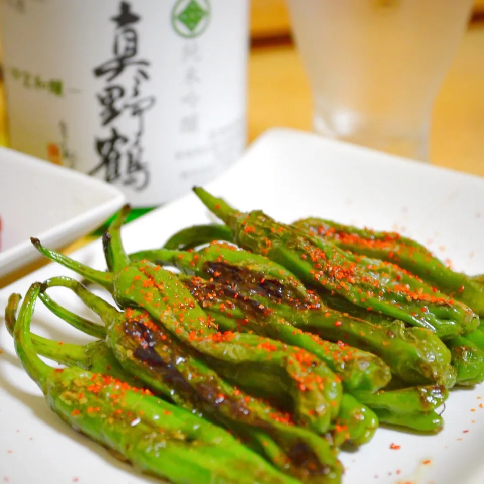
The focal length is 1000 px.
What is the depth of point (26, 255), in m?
0.303
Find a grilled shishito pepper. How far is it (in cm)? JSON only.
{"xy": [310, 311], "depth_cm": 26.8}
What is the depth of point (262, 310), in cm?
26.7
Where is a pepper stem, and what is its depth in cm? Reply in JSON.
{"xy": [26, 343], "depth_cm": 26.1}
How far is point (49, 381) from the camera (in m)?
0.253
